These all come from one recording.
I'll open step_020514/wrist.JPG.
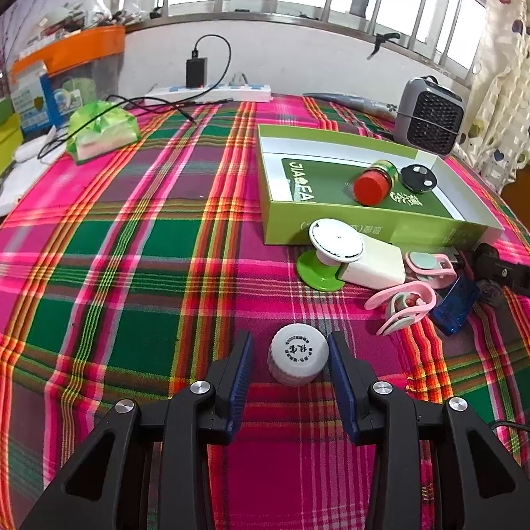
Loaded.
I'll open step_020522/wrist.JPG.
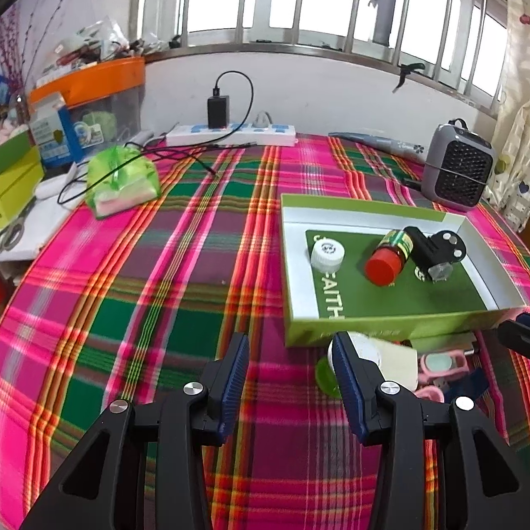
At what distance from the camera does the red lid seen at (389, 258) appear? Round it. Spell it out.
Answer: Twenty centimetres.
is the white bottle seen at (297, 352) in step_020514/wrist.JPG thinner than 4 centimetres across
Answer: Yes.
